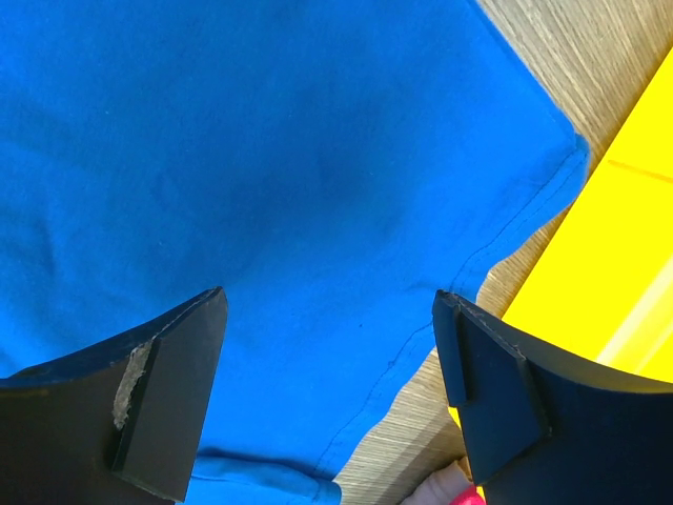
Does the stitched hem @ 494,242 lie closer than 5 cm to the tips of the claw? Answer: no
